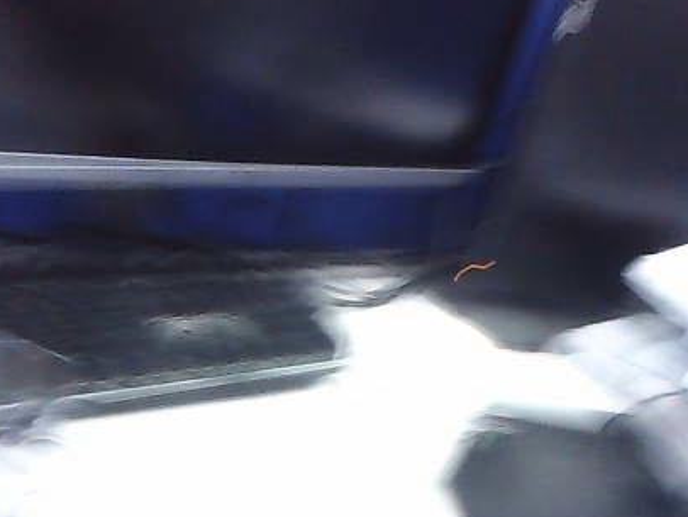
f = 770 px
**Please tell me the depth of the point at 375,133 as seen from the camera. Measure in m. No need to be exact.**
0.66 m

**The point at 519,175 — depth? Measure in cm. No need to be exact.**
68 cm

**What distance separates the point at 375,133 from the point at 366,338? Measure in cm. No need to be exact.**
18 cm

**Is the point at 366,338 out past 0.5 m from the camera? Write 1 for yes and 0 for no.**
1

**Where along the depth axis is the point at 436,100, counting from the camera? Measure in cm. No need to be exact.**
69 cm

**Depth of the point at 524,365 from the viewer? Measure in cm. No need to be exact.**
74 cm

